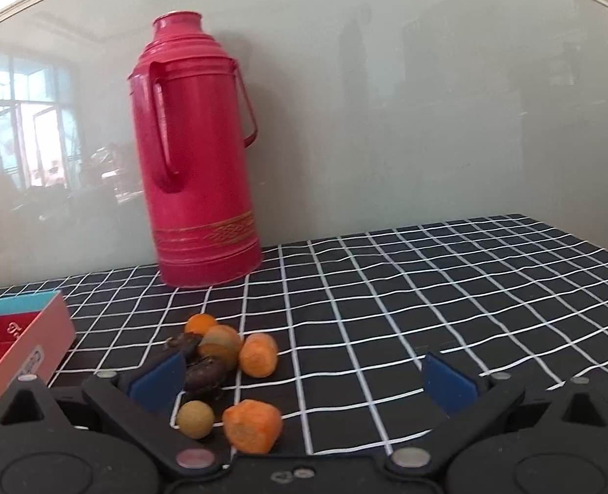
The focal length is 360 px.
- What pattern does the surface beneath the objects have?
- The surface is black with a grid of white lines.
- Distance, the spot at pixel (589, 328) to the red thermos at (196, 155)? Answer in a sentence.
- From the spot at pixel (589, 328) to the red thermos at (196, 155) it is 44.3 cm.
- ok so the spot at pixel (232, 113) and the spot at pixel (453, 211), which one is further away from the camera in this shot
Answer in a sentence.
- As for the spot at pixel (232, 113) and the spot at pixel (453, 211), the farther away is the spot at pixel (453, 211).
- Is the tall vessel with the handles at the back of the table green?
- No, the tall vessel is red rather than green.
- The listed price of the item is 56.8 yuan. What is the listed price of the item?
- 56.8 yuan
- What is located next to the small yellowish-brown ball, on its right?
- An orange, carrot-like piece is next to the ball on its right.
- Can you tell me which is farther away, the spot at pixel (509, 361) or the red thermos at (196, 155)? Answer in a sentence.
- Between the spot at pixel (509, 361) and the red thermos at (196, 155), the more distant from the lens is the red thermos at (196, 155).
